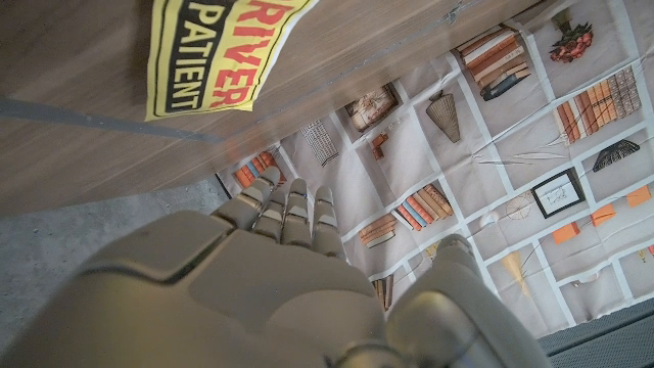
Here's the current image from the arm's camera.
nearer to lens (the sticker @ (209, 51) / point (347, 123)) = the sticker @ (209, 51)
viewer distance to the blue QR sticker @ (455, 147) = not in frame
